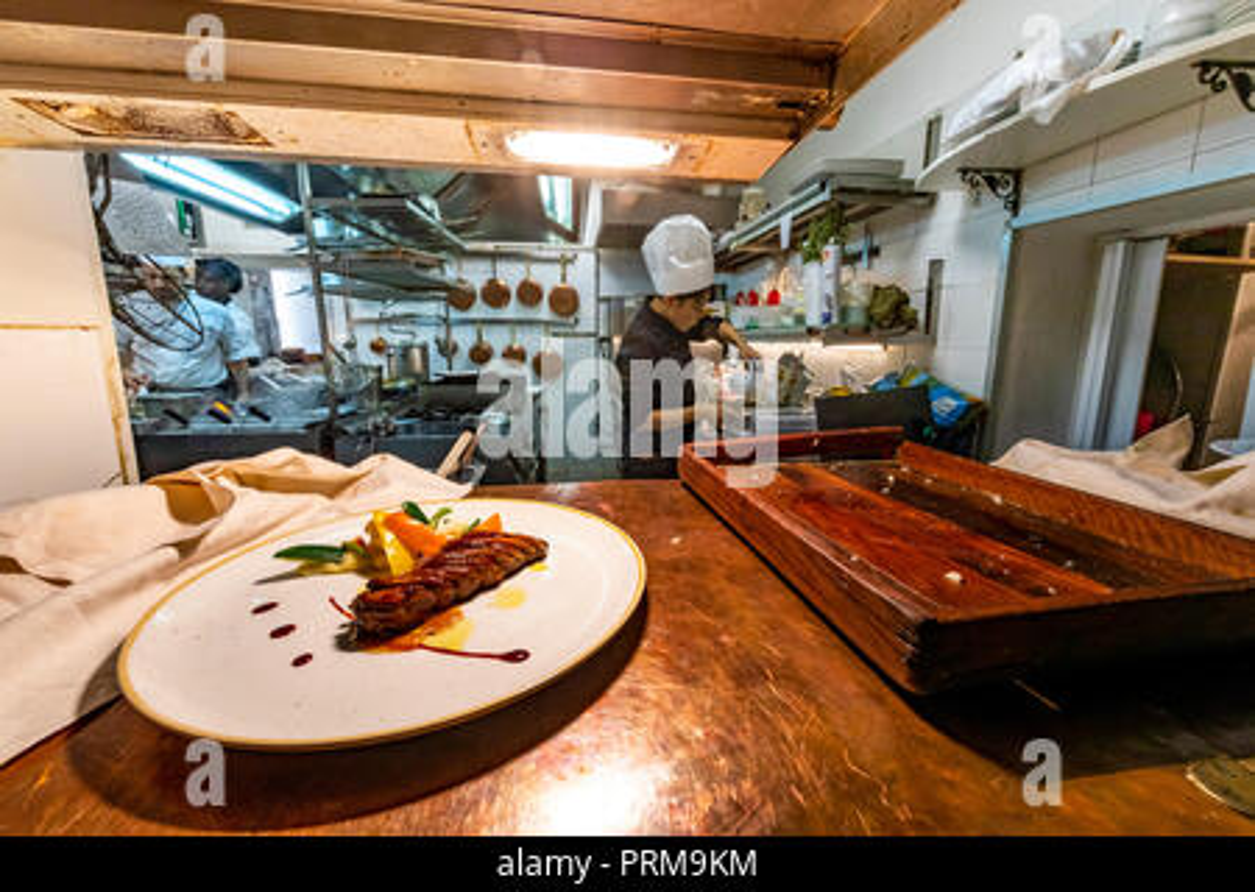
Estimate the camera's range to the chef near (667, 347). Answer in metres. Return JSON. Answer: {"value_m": 1.68}
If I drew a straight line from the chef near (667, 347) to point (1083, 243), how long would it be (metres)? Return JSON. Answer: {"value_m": 1.15}
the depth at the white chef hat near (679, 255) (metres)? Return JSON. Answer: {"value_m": 1.80}
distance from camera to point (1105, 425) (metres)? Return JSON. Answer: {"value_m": 1.59}
